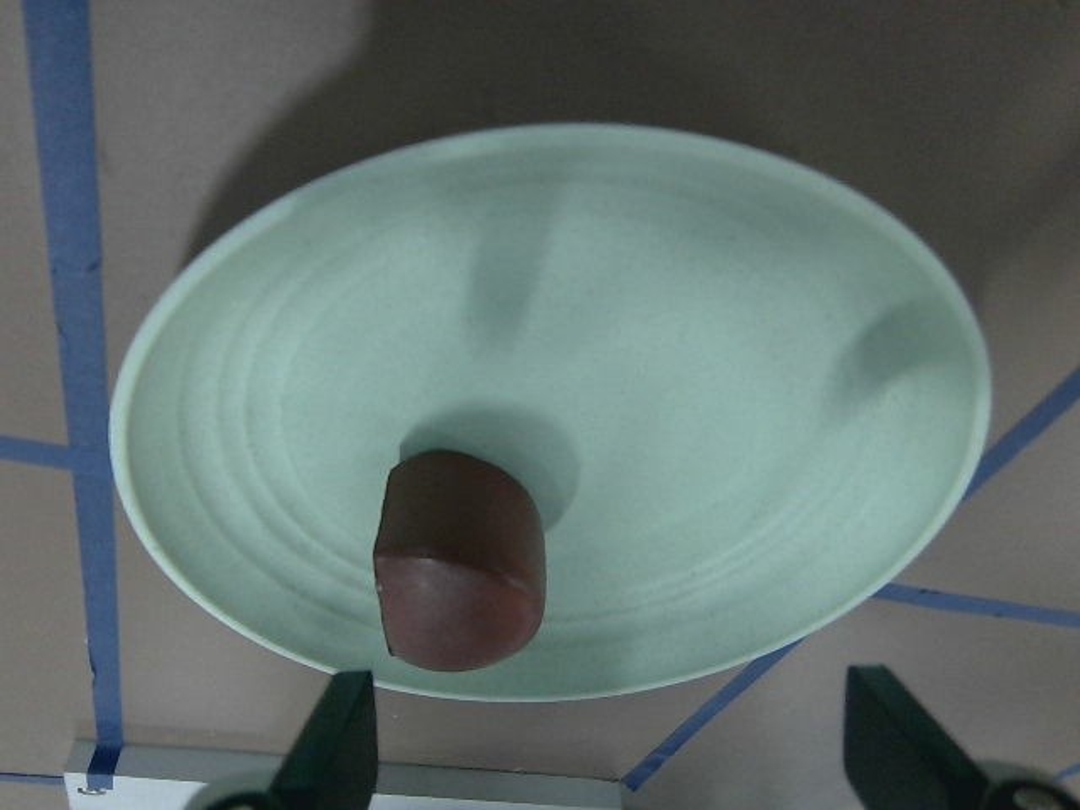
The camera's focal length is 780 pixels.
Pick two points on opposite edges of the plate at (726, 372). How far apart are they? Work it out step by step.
Physical span ≈ 18.2 cm
Opposite edges: (112, 412), (988, 412)
Span in pixels = 988 - 112 = 876 px
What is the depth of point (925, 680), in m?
0.329
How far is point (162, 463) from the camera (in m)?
0.176
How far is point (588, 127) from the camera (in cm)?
11.9
